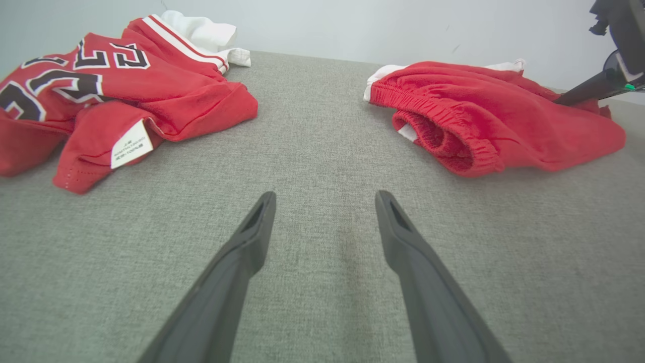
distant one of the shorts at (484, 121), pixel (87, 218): shorts at (484, 121)
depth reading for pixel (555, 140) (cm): 18.0
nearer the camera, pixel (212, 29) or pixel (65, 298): pixel (65, 298)
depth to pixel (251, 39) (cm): 48.8
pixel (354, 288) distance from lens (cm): 13.0
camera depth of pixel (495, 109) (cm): 17.9
